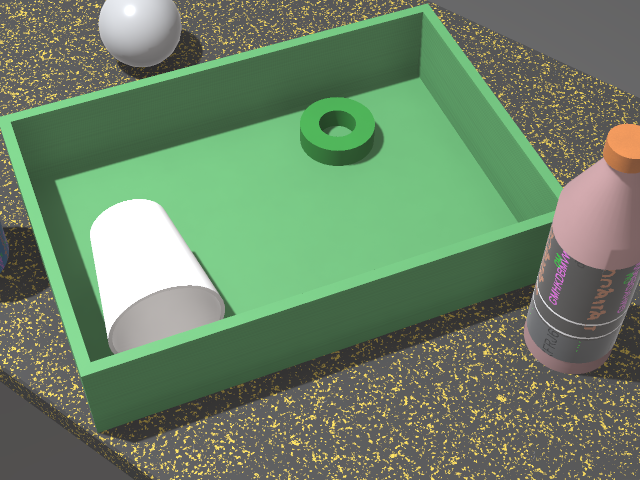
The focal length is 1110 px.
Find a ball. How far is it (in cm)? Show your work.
Pixel: (140, 30)
Opposite edges: (100, 33), (180, 33)
Size in the image = 180 − 100 = 80 px
Physical size ≈ 7.1 cm
Depth = focal length × physical size / size in the image = 1110 × 7.1 / 80 = 98.5 cm
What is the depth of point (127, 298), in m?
0.76
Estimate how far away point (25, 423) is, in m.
1.52
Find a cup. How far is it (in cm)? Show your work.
Pixel: (144, 270)
Opposite edges: (98, 284), (192, 254)
Size in the image = √((192 − 98)² + (284 − 254)²) = 99 px
Physical size ≈ 7.0 cm
Depth = focal length × physical size / size in the image = 1110 × 7.0 / 99 = 78.5 cm
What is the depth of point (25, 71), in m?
1.02
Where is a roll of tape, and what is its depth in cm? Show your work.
Pixel: (332, 145)
Opposite edges: (300, 131), (374, 131)
Size in the image = 374 − 300 = 74 px
Physical size ≈ 6.3 cm
Depth = focal length × physical size / size in the image = 1110 × 6.3 / 74 = 94.5 cm
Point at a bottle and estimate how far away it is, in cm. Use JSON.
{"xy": [589, 261], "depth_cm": 72.2}
